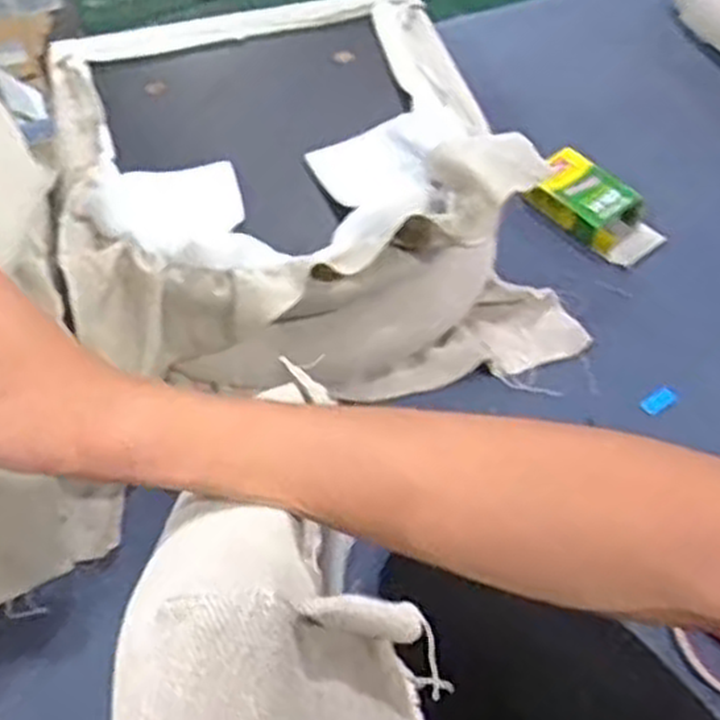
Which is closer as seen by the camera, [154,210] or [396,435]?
[396,435]

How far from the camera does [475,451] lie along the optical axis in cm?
36.2

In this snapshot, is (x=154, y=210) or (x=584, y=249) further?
(x=584, y=249)

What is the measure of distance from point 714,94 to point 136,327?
79.8 centimetres

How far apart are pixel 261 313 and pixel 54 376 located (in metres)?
0.50

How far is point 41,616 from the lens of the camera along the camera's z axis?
767 millimetres

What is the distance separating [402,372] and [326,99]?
32.1 cm

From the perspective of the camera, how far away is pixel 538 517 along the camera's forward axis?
14.08 inches

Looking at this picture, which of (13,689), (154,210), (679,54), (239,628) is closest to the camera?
(239,628)

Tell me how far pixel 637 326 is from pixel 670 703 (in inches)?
19.27

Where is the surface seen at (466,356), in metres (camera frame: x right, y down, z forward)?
(0.104, -0.005, 0.942)

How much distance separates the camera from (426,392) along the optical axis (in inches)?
36.51

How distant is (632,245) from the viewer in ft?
3.46

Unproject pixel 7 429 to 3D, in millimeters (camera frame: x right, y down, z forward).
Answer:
(-129, 25, 327)

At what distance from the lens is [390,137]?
932 millimetres

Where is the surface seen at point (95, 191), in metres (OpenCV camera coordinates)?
(-0.260, -0.165, 0.872)

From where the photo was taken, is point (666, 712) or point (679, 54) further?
point (679, 54)

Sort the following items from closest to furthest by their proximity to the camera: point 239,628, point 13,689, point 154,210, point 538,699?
point 239,628
point 538,699
point 13,689
point 154,210

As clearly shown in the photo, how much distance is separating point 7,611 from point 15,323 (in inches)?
19.31

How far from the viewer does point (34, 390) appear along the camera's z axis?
0.33 metres

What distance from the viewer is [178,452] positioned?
0.34m

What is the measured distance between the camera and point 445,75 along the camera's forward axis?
1.01 meters

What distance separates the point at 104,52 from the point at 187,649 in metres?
0.92
